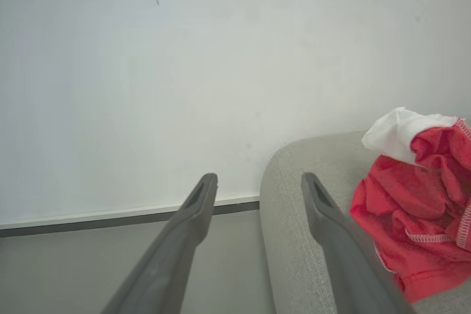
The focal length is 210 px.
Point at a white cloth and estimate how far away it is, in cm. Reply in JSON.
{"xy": [387, 138], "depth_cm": 21.4}
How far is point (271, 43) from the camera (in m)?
0.441
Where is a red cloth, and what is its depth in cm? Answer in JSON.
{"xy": [449, 214], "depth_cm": 17.4}
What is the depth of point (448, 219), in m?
0.175
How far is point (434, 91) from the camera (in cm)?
53.0
